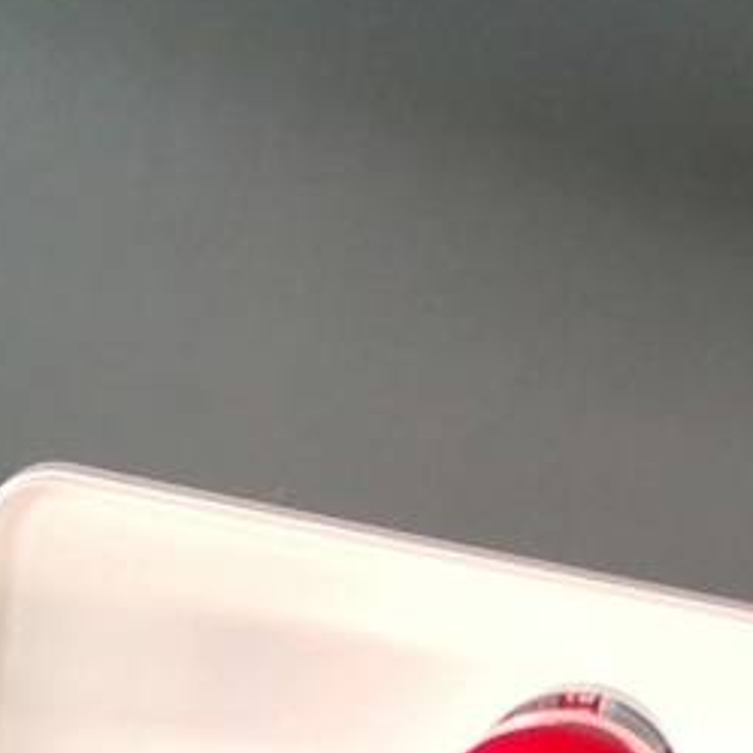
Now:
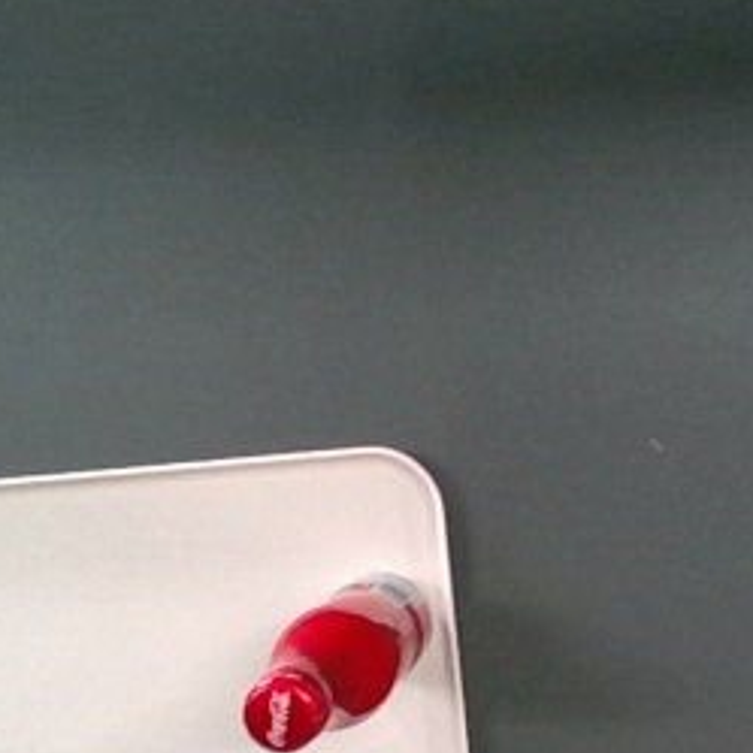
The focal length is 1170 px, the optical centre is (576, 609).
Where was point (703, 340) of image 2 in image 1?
out of view
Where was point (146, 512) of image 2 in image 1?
[514, 612]
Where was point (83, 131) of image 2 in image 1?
[590, 163]
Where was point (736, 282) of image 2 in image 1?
out of view
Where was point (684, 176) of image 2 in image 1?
out of view
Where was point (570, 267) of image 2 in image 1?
out of view
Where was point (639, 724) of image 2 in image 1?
out of view
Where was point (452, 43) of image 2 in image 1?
out of view
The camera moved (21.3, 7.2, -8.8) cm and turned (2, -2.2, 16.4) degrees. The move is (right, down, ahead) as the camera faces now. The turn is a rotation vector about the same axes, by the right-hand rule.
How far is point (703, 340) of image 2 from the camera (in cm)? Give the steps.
In image 1: out of view, so can't triangulate
Estimated depth ≈ 57.4 cm
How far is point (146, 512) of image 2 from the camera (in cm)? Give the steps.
In image 1: (514, 612)
Lens distortion: small
With the camera's turn undone = (514, 612) rotated by (-2, 2.2, -16.4) degrees = (568, 663)
Shift in x = 568 - 146 = 422 px
Pixels from centre = 568 - 576 = -8 px
Depth = (focal length · move right - pixels from centre · move ahead) / shift = (1170 · 21.3 - (-8) · (-8.8)) / 422 = (24921 - 70.4) / 422 = 24850.6 / 422 = 58.9 cm
